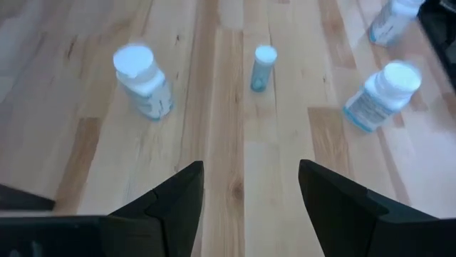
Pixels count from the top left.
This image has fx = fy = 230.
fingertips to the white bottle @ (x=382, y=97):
16 cm right, then 0 cm up, then 15 cm forward
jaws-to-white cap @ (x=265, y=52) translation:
3 cm right, then 5 cm up, then 19 cm forward
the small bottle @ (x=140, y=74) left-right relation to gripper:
left
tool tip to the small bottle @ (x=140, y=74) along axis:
13 cm
